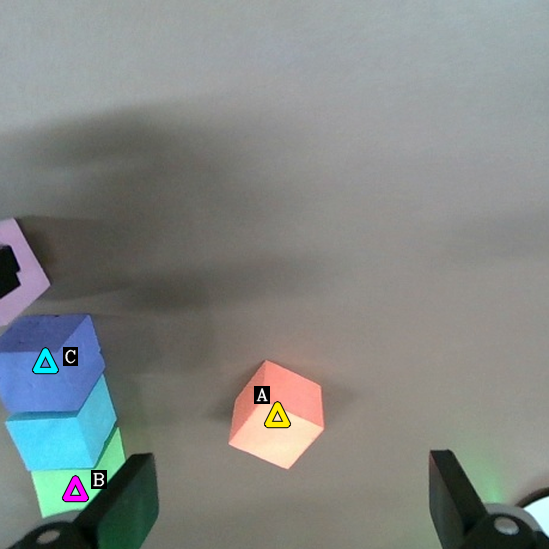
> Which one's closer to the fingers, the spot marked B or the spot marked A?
The spot marked A
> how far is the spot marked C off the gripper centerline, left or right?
0.200 meters left
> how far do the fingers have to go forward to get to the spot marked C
~0.186 meters
